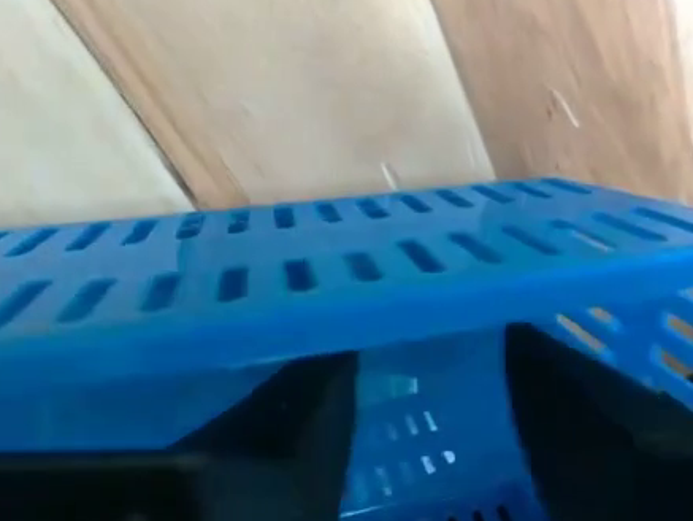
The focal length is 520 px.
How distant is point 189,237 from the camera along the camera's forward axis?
82 mm

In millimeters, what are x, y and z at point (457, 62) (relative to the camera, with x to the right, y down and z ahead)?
(20, -36, 92)

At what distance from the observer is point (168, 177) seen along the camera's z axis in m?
0.094

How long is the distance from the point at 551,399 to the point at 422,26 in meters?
0.066

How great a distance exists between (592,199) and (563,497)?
0.161 feet

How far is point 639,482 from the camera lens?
0.058m

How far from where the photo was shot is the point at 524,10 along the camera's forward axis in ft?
0.292

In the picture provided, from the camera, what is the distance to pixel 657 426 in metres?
0.061

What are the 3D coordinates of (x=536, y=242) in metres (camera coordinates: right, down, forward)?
(0.026, -0.002, 0.068)

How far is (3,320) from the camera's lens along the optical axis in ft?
0.191

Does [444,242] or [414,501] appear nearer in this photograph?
[444,242]

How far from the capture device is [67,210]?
0.308 feet

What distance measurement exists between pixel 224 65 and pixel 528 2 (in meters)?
0.054

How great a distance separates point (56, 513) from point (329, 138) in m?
0.071

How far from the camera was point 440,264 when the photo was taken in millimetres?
62

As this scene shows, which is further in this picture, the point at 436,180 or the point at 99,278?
the point at 436,180

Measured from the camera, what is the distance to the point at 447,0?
0.284ft

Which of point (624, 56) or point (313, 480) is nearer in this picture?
point (313, 480)

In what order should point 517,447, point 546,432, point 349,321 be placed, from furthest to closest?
point 517,447
point 546,432
point 349,321

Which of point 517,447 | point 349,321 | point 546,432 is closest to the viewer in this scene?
point 349,321

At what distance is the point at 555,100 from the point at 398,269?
0.196 ft

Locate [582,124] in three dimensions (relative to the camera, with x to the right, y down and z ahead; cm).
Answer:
(4.8, -2.8, 10.1)
